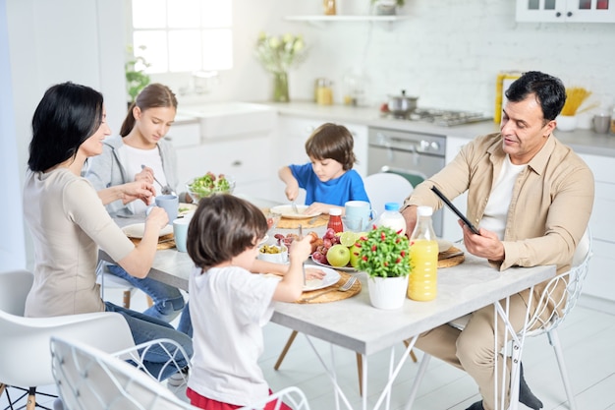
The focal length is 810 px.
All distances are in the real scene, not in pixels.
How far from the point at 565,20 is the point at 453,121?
0.85m

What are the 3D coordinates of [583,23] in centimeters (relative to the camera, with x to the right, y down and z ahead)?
(159, -105, 468)

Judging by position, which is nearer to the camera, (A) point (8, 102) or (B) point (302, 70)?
(A) point (8, 102)

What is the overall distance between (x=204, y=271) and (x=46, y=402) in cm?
151

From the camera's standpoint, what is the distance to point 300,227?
8.36 feet

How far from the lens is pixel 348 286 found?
2227 millimetres

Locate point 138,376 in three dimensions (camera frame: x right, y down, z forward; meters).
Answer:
(-0.36, 0.37, 1.74)

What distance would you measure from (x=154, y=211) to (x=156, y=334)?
41cm

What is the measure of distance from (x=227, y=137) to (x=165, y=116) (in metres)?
2.15

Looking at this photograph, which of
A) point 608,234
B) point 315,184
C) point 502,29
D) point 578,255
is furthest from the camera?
point 502,29

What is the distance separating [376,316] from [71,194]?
37.9 inches

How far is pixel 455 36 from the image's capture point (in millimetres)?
5344

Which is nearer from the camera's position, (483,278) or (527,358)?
(483,278)

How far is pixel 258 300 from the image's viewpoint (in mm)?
1928

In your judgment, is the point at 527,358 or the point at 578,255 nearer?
the point at 578,255

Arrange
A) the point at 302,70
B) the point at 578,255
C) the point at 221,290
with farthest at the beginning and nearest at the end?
the point at 302,70, the point at 578,255, the point at 221,290

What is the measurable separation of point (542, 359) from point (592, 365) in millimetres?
213

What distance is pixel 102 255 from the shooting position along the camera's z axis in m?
2.63

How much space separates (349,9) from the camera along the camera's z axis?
19.5ft

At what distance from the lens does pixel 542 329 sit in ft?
9.08

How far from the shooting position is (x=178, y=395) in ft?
10.6

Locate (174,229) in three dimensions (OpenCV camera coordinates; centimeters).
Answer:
(-43, 8, 259)

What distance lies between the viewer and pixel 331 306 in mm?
2090
